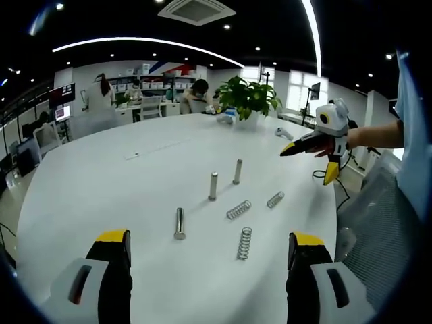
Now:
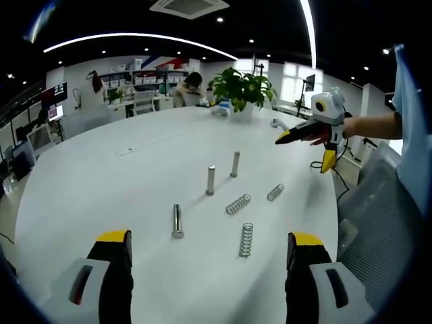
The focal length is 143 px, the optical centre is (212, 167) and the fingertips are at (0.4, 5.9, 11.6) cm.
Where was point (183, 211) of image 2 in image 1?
[186, 214]
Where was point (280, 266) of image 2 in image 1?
[279, 271]
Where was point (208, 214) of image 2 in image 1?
[210, 219]
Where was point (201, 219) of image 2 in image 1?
[203, 222]
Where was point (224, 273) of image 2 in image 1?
[222, 274]
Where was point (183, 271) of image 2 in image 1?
[183, 270]
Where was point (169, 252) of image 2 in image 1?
[170, 254]
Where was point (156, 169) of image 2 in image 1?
[161, 174]
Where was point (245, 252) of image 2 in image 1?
[242, 255]
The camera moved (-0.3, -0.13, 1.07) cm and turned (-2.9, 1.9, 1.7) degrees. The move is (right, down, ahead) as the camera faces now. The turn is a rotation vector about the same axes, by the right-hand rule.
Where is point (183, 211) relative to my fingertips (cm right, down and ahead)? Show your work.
In image 1: (186, 214)
Lens distortion: small
Without the rotation = (186, 214) rotated by (2.9, -1.9, -1.7) degrees = (183, 207)
Shift in y = 207 - 211 = -4 px, too small to triangulate
Depth ≈ 22.2 cm
Right of the camera ≈ -4.8 cm
Down from the camera ≈ 7.1 cm
Offset = (right, down, depth) - fingertips = (-4.8, 7.1, 22.2) - (0.4, 5.9, 11.6) = (-5.2, 1.2, 10.6) cm
Between the fingers? no
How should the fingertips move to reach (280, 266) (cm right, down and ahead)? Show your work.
In image 1: (279, 271)
Lens distortion: too large to triangulate
Depth ≈ 14.0 cm
Right of the camera ≈ 9.0 cm
Down from the camera ≈ 13.0 cm
Offset = (right, down, depth) - fingertips = (9.0, 13.0, 14.0) - (0.4, 5.9, 11.6) = (8.6, 7.1, 2.4) cm
Between the fingers? no
